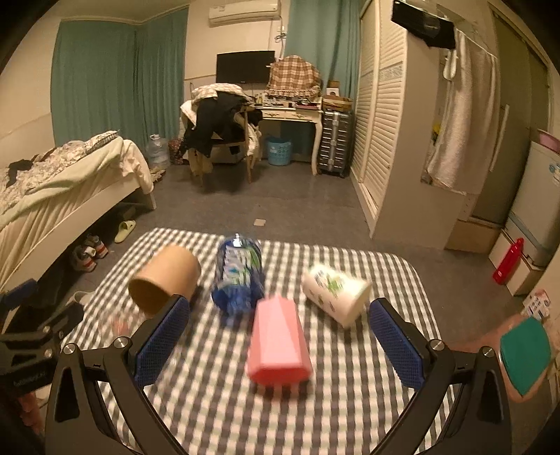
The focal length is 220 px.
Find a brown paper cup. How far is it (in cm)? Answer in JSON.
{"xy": [165, 282], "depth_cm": 22.3}
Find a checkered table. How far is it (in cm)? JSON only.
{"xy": [217, 413], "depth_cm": 16.6}
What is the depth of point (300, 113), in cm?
192.8
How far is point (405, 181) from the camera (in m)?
1.044
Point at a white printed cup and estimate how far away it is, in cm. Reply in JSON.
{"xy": [336, 292], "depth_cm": 25.6}
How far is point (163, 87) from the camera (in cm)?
231.7
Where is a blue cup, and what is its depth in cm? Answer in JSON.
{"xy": [240, 277], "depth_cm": 25.8}
